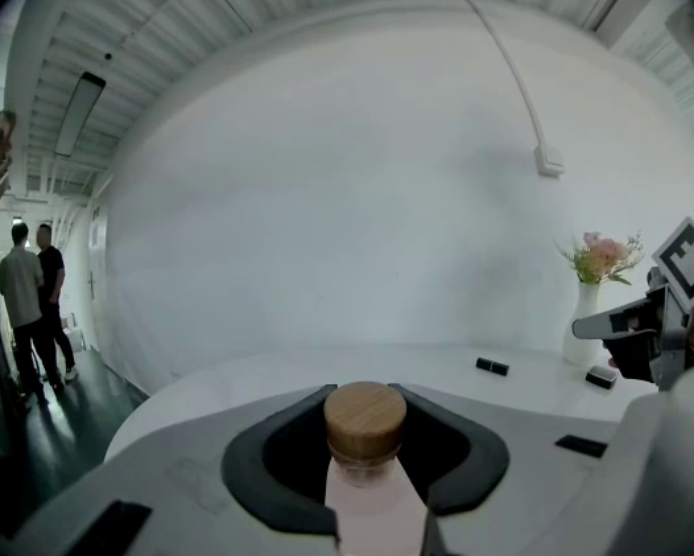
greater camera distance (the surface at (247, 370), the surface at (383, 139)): The surface at (383, 139).
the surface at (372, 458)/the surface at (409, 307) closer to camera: The surface at (372, 458).
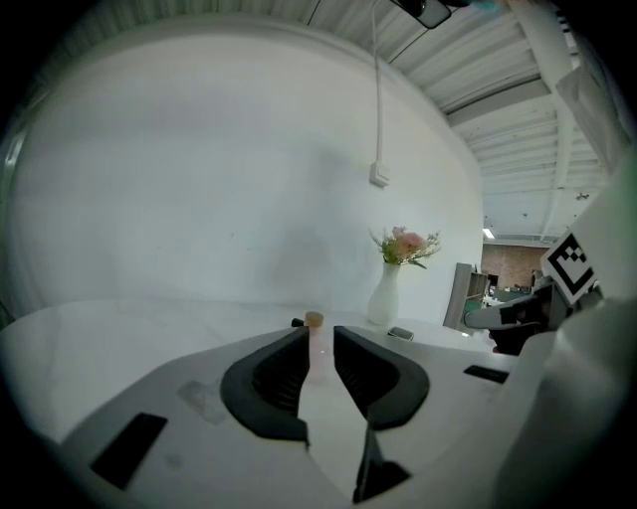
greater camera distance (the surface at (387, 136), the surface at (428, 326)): The surface at (387, 136).
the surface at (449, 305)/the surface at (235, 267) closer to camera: The surface at (235, 267).
